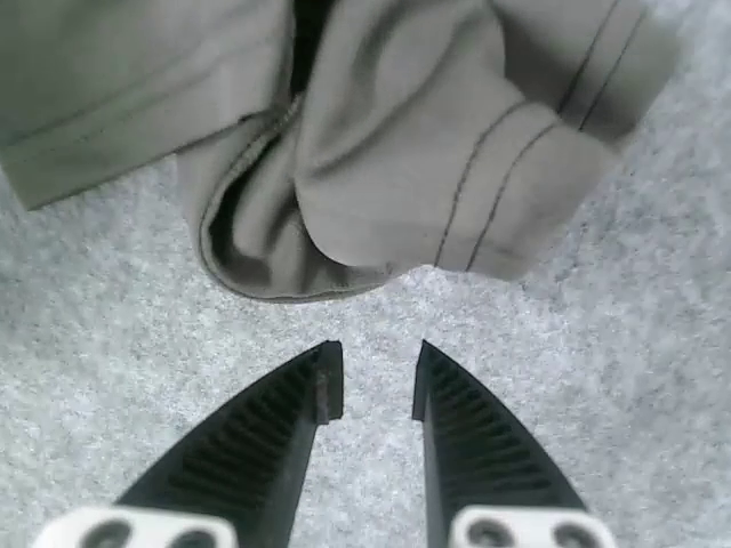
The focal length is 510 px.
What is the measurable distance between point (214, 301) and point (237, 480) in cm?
10.4

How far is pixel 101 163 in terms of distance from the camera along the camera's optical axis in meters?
0.157

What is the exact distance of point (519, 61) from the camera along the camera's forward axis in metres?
0.141

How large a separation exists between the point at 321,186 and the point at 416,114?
32 millimetres

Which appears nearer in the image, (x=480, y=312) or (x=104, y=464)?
(x=480, y=312)

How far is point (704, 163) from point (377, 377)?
127 millimetres

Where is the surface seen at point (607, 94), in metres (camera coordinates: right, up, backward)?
(0.064, 0.050, -0.144)

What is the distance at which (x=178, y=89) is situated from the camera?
0.146 m

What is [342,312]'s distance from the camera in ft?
0.593

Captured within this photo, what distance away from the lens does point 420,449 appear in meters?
0.209

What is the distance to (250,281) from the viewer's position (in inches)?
6.44

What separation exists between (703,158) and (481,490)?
0.413 ft

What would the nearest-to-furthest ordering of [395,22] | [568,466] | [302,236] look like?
1. [395,22]
2. [302,236]
3. [568,466]

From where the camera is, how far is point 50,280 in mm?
179

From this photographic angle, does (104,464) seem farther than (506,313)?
Yes

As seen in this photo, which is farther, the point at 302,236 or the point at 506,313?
the point at 506,313

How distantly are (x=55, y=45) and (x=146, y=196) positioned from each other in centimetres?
4.7

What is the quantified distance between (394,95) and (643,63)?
68 millimetres

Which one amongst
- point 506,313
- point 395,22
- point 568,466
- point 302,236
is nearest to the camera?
point 395,22

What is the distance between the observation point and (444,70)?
0.136 meters

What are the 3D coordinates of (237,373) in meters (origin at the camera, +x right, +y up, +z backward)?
(-0.053, -0.038, -0.195)

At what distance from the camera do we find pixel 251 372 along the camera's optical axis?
0.638 ft

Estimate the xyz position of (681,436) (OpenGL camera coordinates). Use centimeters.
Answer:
(11.9, -6.3, -20.1)
